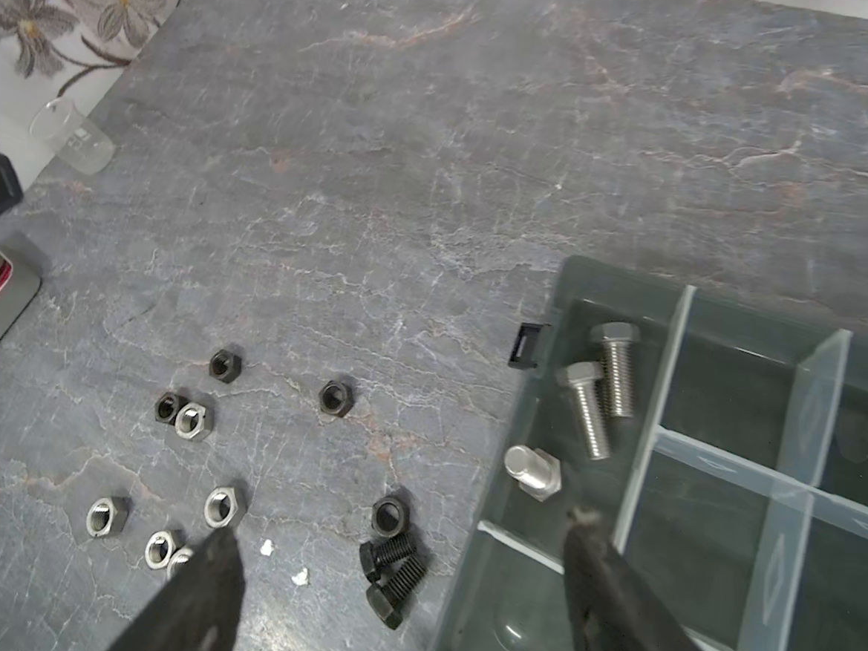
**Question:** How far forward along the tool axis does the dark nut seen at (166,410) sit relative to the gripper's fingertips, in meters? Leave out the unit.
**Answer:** 0.230

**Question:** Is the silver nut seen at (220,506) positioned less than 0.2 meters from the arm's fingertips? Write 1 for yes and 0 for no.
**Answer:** 0

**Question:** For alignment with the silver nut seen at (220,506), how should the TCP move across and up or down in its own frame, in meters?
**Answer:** left: 0.117; down: 0.195

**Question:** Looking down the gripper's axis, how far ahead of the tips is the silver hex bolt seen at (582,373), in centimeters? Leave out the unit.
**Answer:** 16.7

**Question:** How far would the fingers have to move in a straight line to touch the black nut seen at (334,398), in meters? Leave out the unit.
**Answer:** 0.254

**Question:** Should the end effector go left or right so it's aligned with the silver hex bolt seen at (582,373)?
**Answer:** right

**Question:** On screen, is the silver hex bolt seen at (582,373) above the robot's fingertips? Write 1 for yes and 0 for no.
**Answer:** 1

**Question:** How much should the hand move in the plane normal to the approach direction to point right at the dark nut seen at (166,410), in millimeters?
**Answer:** left: 172; down: 167

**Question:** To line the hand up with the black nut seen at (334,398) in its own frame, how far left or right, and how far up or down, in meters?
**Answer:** left: 0.041; down: 0.138

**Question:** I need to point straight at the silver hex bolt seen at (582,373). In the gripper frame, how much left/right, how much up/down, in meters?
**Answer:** right: 0.105; down: 0.085

